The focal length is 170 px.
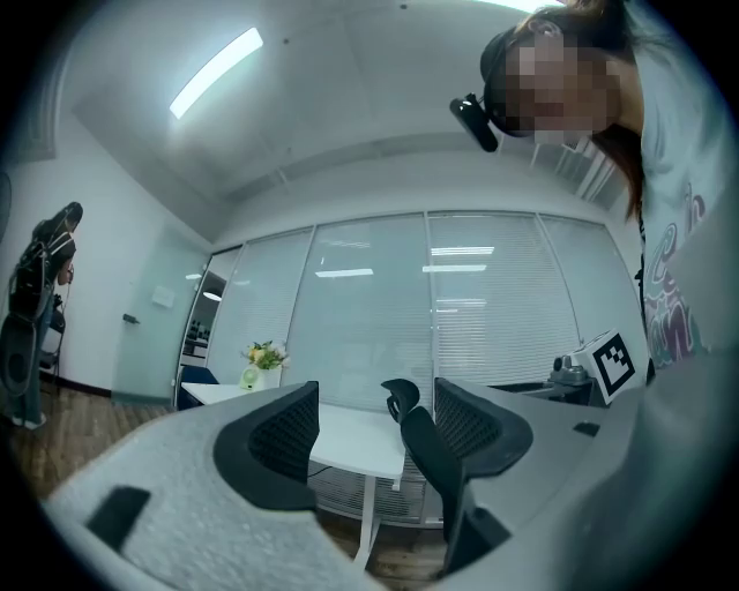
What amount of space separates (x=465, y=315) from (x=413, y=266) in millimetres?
511

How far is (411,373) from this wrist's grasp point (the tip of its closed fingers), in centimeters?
99.8

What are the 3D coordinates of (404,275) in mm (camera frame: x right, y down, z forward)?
(208, -148, 1259)

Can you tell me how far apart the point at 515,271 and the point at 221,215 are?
387.6 centimetres

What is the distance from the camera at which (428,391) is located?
92.7 centimetres

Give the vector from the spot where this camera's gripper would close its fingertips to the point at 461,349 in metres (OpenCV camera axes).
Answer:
(0.510, 0.276, 0.869)

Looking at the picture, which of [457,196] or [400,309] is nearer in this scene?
[400,309]

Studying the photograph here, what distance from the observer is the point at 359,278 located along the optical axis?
132.6cm

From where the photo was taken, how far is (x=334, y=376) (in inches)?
42.38

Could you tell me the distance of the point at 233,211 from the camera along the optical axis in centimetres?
236.0

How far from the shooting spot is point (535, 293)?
38.91 inches

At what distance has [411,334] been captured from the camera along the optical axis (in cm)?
108.7

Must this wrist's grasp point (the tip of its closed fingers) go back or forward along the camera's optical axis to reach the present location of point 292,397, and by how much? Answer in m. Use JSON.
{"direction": "back", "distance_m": 0.043}

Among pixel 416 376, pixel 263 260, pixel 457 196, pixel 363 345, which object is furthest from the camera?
pixel 263 260

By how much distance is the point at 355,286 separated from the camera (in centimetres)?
130.6

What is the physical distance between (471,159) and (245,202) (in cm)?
348.9

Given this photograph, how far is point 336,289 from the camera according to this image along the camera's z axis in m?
1.333

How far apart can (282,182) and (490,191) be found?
268.1cm

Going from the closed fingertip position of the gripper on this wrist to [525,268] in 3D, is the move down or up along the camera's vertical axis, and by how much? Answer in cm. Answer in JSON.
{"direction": "up", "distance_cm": 25.9}

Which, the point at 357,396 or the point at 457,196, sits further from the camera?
the point at 457,196

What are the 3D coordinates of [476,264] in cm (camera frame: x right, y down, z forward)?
(73.5, -22.5, 117.1)

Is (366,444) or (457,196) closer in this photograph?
(366,444)

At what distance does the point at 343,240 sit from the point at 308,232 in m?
0.469

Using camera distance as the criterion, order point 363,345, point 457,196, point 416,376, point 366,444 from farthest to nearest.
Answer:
point 457,196, point 363,345, point 416,376, point 366,444

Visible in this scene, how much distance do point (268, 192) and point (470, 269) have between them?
3030 millimetres

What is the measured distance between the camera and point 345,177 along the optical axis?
6.354 feet

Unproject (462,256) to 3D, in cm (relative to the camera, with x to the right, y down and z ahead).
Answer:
(64.8, -29.1, 122.0)
